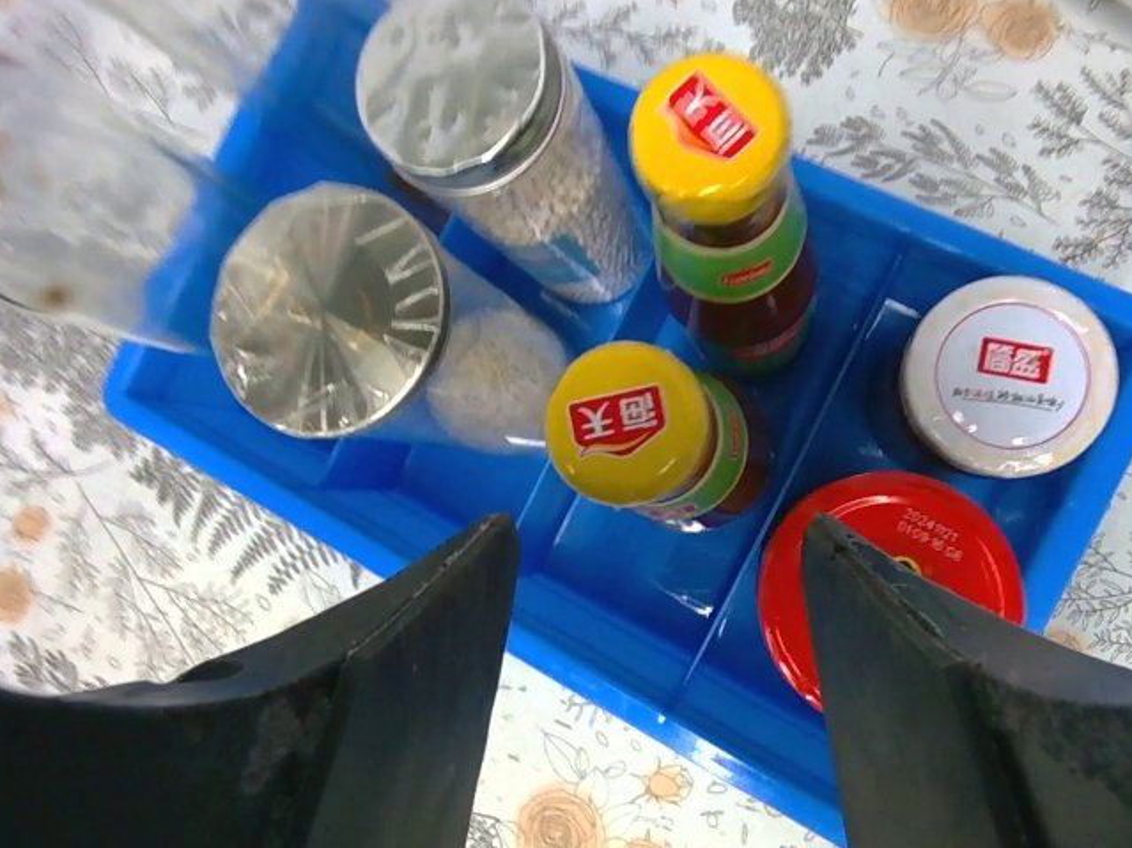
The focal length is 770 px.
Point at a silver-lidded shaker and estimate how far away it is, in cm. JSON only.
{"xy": [477, 114], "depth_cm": 20.5}
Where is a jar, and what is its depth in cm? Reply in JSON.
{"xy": [659, 441], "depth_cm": 16.2}
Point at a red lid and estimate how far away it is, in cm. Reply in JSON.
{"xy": [904, 510], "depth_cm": 19.4}
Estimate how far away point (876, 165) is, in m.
0.34
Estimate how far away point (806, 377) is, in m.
0.33
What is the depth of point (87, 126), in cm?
18.2
